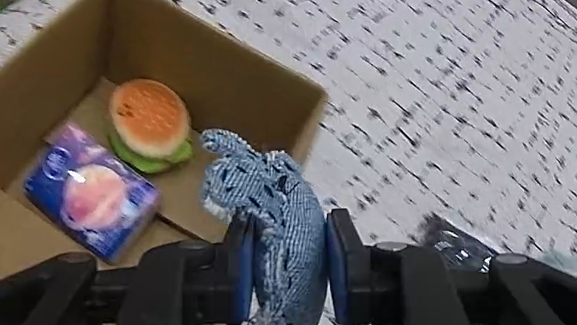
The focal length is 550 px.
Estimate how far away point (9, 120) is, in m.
0.28
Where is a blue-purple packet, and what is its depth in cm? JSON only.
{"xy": [84, 189], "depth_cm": 29.7}
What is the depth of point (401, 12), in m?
0.53
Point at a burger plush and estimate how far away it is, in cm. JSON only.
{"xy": [149, 115], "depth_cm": 33.1}
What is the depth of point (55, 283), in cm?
8.2
